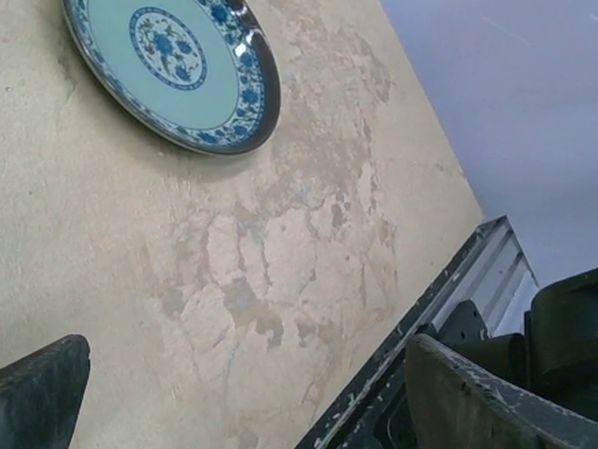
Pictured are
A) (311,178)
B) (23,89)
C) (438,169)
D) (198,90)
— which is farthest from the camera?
(438,169)

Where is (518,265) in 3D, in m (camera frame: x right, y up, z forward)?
(0.258, -0.049, 0.634)

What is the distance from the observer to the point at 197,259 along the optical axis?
282 millimetres

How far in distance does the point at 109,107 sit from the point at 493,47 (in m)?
0.47

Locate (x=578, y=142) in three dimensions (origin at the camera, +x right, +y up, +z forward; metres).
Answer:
(0.299, 0.087, 0.587)

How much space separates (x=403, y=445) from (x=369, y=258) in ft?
0.45

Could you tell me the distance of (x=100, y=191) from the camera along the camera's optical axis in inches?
9.92

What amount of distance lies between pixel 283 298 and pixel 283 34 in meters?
0.22

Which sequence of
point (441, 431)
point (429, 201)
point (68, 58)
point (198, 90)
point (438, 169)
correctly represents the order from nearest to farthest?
point (441, 431), point (68, 58), point (198, 90), point (429, 201), point (438, 169)

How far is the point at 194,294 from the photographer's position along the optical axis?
272 millimetres

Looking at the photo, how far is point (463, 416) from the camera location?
104mm

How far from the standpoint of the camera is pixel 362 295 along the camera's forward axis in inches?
15.16

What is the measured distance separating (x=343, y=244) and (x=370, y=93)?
18.6 cm

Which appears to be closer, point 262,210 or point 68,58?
point 68,58

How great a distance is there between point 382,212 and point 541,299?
14.6 centimetres

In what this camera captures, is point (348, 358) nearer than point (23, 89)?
No

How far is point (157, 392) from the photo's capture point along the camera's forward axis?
0.24 m

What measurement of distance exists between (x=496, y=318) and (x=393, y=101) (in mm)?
240

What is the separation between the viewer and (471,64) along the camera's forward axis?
2.010 feet

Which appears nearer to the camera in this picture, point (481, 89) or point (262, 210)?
point (262, 210)

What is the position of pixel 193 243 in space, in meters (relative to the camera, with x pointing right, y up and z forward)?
(-0.057, -0.010, 0.284)

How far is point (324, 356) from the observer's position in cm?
33.1

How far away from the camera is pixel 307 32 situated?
0.46 metres
